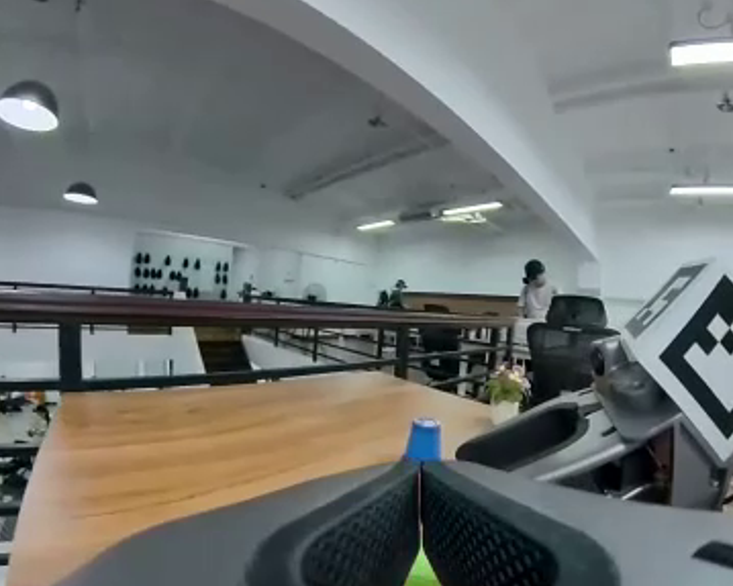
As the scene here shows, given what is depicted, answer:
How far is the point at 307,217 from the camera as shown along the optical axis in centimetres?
600.9

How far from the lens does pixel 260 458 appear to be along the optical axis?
0.46m

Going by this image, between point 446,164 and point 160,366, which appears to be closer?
point 446,164

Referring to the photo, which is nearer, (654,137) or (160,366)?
(654,137)

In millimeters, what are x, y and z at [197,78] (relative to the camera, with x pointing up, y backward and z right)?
(2505, -3119, -2057)

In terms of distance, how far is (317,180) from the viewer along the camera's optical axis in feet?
18.86

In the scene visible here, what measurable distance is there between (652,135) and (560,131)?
1.30 meters

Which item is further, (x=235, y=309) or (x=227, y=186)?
(x=227, y=186)

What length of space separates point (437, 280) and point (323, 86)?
153.87 inches

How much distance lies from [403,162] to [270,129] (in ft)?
6.68

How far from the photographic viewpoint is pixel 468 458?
0.20 metres

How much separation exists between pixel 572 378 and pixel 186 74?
15.384ft

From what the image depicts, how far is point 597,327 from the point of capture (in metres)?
1.29

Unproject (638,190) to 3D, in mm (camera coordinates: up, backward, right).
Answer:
(1760, -3727, 4294)

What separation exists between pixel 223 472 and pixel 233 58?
151.93 inches

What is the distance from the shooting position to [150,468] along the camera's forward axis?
38.1 centimetres

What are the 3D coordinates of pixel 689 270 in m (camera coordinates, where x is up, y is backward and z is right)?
(0.015, -0.111, 0.169)

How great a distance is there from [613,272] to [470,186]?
2880 mm

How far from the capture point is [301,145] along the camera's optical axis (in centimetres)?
462.6

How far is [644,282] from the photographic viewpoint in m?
3.72

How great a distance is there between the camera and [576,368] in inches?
52.19

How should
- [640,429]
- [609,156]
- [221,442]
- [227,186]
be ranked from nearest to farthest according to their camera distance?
[640,429], [221,442], [609,156], [227,186]

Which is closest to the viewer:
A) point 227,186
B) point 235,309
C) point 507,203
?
point 235,309
